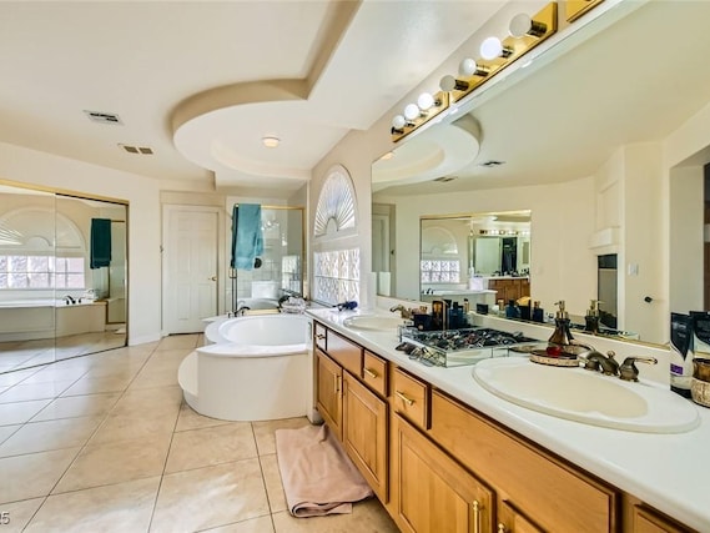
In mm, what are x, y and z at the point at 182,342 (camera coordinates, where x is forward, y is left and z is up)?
(4956, 2490, -1095)

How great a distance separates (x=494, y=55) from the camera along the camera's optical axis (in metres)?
1.42

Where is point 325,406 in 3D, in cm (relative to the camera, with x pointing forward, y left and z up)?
(233, 20, -93)

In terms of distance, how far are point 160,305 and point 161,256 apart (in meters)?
0.73

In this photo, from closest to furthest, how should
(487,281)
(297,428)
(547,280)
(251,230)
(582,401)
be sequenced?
(582,401) < (547,280) < (487,281) < (297,428) < (251,230)

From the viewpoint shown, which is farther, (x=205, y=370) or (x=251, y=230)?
(x=251, y=230)

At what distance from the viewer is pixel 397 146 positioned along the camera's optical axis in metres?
2.33

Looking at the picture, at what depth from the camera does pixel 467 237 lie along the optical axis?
1809mm

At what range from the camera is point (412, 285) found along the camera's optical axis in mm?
2301

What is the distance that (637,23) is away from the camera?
3.63 feet

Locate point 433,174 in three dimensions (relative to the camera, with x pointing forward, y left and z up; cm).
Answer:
(206, -45, 54)

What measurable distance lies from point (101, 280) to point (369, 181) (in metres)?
4.82

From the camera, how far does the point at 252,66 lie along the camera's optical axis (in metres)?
2.15

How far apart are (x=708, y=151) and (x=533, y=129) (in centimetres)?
59

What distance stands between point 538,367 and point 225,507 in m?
1.57

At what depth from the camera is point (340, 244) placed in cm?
351

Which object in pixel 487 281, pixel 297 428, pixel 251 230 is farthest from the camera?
pixel 251 230

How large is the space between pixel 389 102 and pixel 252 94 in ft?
3.01

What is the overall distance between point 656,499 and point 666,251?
2.58 feet

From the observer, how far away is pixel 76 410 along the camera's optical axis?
2.71 meters

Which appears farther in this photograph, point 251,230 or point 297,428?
point 251,230

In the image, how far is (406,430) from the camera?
1341 millimetres
